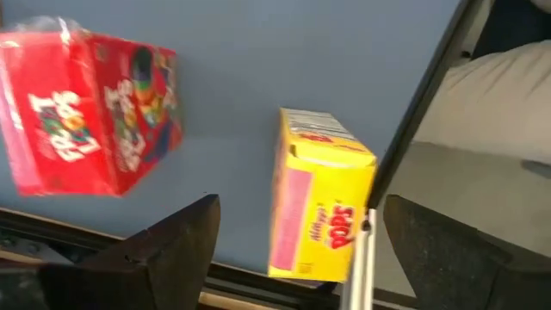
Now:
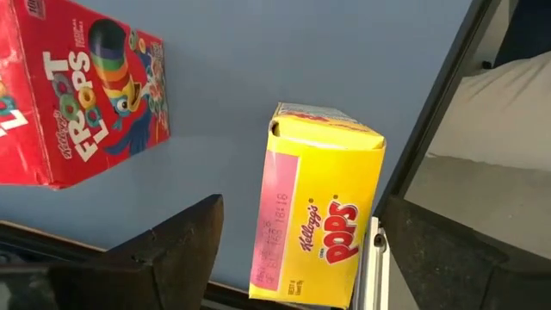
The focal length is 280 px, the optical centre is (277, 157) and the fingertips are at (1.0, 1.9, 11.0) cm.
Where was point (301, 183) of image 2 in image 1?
[312, 192]
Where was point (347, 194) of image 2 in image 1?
[347, 199]
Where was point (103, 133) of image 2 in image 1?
[142, 145]
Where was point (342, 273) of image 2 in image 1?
[341, 256]
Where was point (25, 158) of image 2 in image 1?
[96, 174]
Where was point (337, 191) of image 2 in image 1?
[340, 197]
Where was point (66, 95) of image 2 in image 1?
[119, 118]
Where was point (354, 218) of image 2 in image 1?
[351, 216]
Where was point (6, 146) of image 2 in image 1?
[84, 166]
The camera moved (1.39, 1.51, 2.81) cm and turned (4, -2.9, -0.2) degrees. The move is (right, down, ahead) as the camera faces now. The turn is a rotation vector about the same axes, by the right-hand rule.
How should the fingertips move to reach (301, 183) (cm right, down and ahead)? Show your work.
In image 1: (312, 192)
Lens distortion: small
Without the rotation = (312, 192) rotated by (-4, 2.9, 0.2) degrees = (327, 213)
Disparity in y = 213 - 183 = 30 px
Pixels from centre = 213 - 157 = 56 px
Depth = (focal length * move down - pixels from centre * move ahead) / disparity = (280 * 1.51 - 56 * 2.81) / 30 = (422.8 - 157.36) / 30 = 265.44 / 30 = 8.8 cm
Right of the camera = (x - centre x) * depth / focal length = (301 - 277) * 8.8 / 280 = 0.8 cm
Down from the camera = (y - centre y) * depth / focal length = (183 - 157) * 8.8 / 280 = 0.8 cm
Offset = (right, down, depth) - fingertips = (0.8, 0.8, 8.8) - (1.0, 1.9, 11.0) = (-0.2, -1.1, -2.2) cm
If I closed now, would that point be between the fingertips? maybe
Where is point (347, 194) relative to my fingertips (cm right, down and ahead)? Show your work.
In image 1: (347, 199)
Lens distortion: small
Without the rotation = (347, 199) rotated by (-4, 2.9, 0.2) degrees = (363, 220)
Disparity in y = 220 - 194 = 26 px
Pixels from centre = 220 - 157 = 63 px
Depth = (focal length * move down - pixels from centre * move ahead) / disparity = (280 * 1.51 - 63 * 2.81) / 26 = (422.8 - 177.03) / 26 = 245.77 / 26 = 9.5 cm
Right of the camera = (x - centre x) * depth / focal length = (347 - 277) * 9.5 / 280 = 2.4 cm
Down from the camera = (y - centre y) * depth / focal length = (194 - 157) * 9.5 / 280 = 1.3 cm
Offset = (right, down, depth) - fingertips = (2.4, 1.3, 9.5) - (1.0, 1.9, 11.0) = (1.4, -0.6, -1.5) cm
If I closed now, would that point be between the fingertips? maybe
